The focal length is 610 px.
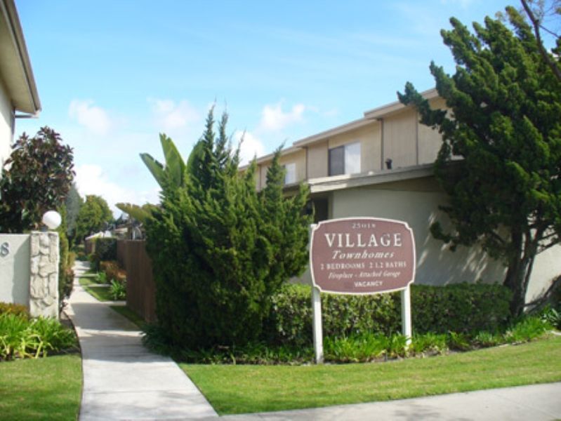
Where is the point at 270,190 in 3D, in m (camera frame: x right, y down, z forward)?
(-0.17, -0.34, 10.43)

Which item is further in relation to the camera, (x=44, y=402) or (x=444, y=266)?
(x=444, y=266)

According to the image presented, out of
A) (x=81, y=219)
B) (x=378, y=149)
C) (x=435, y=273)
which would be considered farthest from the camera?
(x=81, y=219)

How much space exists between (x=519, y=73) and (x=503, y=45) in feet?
2.81

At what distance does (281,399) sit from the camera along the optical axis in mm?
7207

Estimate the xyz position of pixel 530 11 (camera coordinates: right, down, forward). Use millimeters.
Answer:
(2721, -2166, 6691)

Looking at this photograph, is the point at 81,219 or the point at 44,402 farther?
the point at 81,219

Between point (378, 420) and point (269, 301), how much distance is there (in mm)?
3690

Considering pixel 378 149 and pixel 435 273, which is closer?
pixel 435 273

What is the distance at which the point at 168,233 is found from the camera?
981 cm

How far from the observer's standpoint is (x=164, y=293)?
32.9 ft

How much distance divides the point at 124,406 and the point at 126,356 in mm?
3110

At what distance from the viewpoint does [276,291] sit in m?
10.1

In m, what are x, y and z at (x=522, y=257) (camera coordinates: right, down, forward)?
(5.25, 1.03, 13.31)

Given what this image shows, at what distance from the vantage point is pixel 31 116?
16.5 meters

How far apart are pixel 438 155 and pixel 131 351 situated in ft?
24.7

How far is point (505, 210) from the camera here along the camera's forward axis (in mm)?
12320

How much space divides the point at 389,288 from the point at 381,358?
1.16 m

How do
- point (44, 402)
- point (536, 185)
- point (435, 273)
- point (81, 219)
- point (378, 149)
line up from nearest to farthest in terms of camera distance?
point (44, 402), point (536, 185), point (435, 273), point (378, 149), point (81, 219)

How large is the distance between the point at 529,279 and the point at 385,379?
843 cm

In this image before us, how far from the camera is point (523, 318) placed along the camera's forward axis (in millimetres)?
12844

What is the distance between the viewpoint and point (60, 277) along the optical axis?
12.6 metres

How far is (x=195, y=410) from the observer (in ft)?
22.2
